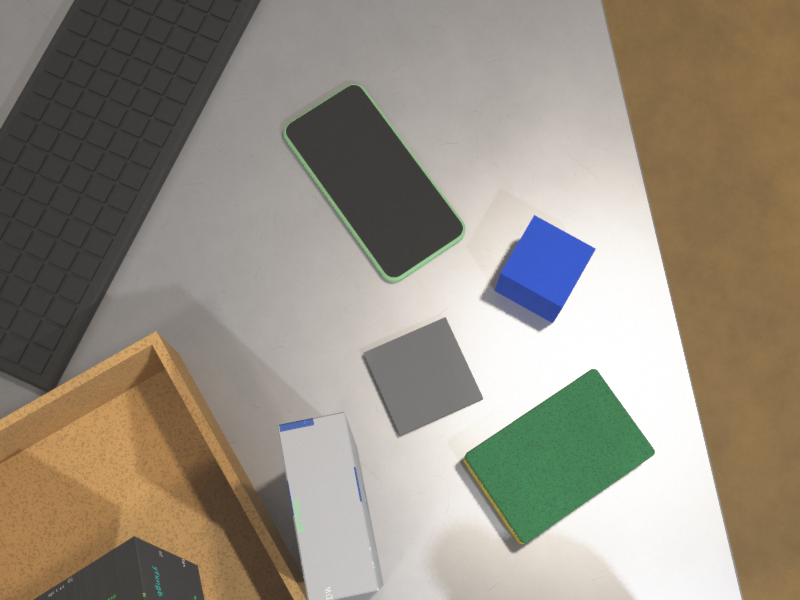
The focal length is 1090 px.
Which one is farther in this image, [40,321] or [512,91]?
[512,91]

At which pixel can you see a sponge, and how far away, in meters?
(558, 456), 0.753 meters

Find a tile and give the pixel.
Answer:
[423,376]

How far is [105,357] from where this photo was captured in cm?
79.6

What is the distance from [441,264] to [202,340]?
0.186 metres

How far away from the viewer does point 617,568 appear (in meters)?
0.760

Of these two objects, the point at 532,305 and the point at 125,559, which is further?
the point at 532,305

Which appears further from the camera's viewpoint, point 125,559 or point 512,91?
point 512,91

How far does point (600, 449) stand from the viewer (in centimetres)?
75.4

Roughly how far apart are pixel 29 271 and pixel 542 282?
0.372 metres

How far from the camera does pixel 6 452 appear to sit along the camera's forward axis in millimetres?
758

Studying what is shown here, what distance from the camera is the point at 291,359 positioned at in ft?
2.611

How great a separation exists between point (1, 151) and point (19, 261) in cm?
8.7

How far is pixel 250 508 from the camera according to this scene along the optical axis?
0.696m

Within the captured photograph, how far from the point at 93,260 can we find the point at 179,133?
4.57 inches

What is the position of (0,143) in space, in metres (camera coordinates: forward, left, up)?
(0.822, 0.302, 0.118)

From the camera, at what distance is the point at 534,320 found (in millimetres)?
803

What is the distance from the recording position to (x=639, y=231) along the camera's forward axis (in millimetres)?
819

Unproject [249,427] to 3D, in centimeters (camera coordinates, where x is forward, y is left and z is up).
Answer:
(78.4, 10.9, -9.2)
